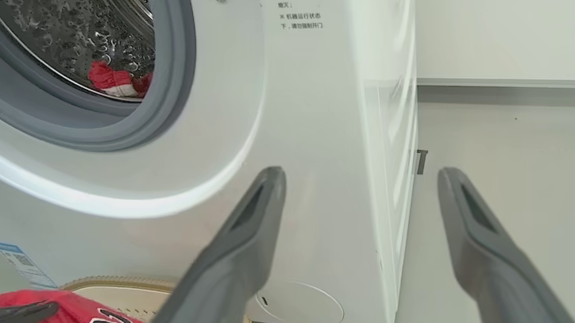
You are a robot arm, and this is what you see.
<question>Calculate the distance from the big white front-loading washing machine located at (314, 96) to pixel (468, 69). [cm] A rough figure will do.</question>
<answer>69</answer>
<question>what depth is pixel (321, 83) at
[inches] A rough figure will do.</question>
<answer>11</answer>
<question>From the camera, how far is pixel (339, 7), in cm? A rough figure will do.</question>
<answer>25</answer>
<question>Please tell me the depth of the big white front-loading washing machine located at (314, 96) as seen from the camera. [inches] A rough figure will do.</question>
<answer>12</answer>
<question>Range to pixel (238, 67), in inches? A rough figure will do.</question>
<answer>13</answer>
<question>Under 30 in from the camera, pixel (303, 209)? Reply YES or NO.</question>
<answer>YES</answer>
